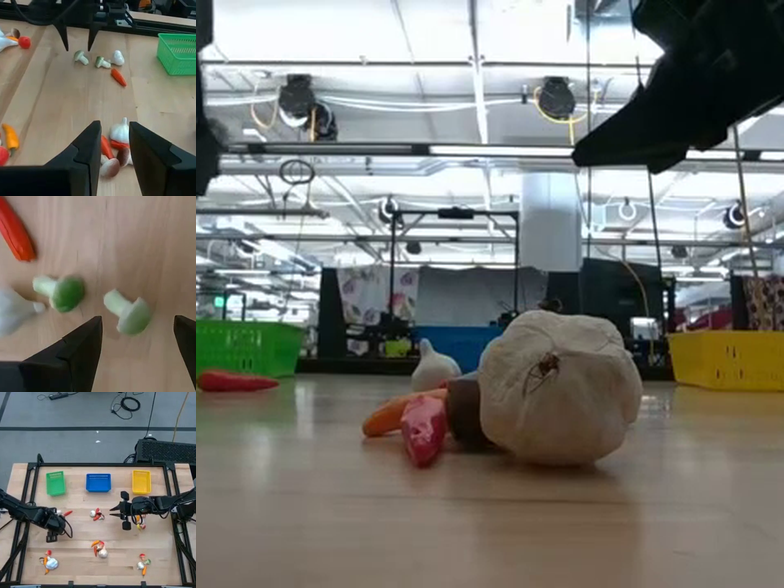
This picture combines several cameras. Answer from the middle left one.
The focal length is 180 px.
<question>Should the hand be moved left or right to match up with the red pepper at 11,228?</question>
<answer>Left</answer>
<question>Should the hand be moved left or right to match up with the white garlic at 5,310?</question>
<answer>Left</answer>
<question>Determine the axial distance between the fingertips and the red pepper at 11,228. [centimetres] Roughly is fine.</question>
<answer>3 centimetres</answer>
